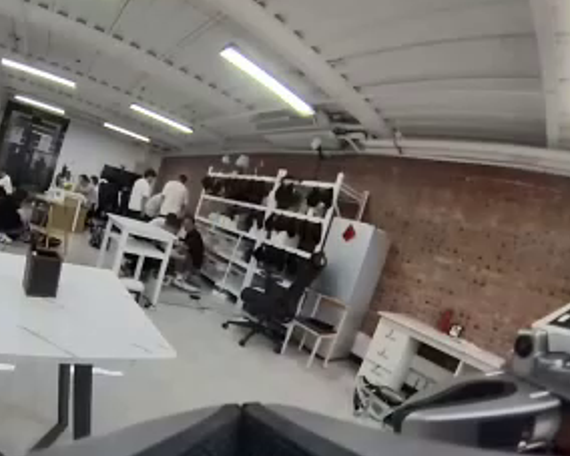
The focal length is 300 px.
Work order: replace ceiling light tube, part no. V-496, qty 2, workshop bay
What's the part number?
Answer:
V-496
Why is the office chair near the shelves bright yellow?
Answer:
It isn't yellow; it's black.
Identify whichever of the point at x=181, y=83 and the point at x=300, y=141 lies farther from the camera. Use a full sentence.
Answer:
Seen from the camera, of the point at x=181, y=83 and the point at x=300, y=141 the further one is the point at x=300, y=141.
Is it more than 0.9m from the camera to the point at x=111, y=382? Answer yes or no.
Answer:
yes
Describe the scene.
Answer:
This is a tilted view of a large workshop-like room with a brick wall, a white ceiling and long strip lights. White tables, a black office chair and a shelving rack full of dark items stand on the pale floor. Several people are gathered in the background on the left.
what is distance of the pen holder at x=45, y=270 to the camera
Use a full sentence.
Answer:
Measured from the camera, the pen holder at x=45, y=270 is 0.65m away.
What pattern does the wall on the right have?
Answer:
Reddish-brown brickwork
